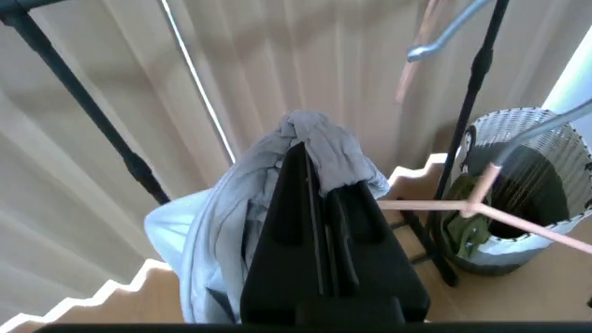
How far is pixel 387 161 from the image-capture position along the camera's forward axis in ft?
4.19

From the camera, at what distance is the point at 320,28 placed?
2.471 ft

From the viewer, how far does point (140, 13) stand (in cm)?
59.9

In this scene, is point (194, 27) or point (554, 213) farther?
point (554, 213)

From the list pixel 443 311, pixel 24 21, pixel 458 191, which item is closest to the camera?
pixel 24 21

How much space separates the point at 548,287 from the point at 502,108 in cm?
69.2

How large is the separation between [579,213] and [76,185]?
1.35 meters

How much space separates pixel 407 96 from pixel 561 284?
2.725 ft

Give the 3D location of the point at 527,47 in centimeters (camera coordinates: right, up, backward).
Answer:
(79.8, 41.1, -104.6)

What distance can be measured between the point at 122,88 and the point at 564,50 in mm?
1477

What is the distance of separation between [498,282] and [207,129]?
1106 mm

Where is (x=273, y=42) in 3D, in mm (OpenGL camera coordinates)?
(-55, 302, -740)

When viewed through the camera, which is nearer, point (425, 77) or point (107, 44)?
point (107, 44)

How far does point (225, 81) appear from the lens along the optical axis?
76.5 centimetres

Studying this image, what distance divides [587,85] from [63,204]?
1824 millimetres

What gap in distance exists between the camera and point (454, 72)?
3.335 feet

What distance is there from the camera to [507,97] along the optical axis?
1224 millimetres

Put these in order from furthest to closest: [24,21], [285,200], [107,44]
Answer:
1. [107,44]
2. [24,21]
3. [285,200]

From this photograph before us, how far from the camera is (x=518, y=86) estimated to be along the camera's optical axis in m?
1.19

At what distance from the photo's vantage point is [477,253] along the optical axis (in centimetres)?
88.2

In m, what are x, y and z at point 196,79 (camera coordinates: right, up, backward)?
(-0.240, 0.210, -0.731)

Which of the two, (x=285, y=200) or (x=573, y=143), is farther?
(x=573, y=143)

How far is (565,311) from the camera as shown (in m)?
0.99
